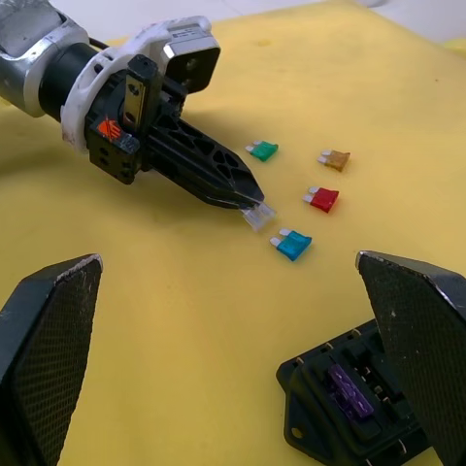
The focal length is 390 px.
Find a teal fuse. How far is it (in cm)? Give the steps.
Location: (291, 245)
Opposite edges: (280, 233), (304, 252)
Size in the image = √((304 − 280)² + (252 − 233)²) = 31 px
Actual size ≈ 1.9 cm
Distance = focal length × actual size ÷ size in the image = 390 × 1.9 ÷ 31 = 23.9 cm
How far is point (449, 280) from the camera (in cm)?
7.4
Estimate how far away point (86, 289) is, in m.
0.09
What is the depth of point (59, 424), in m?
0.07
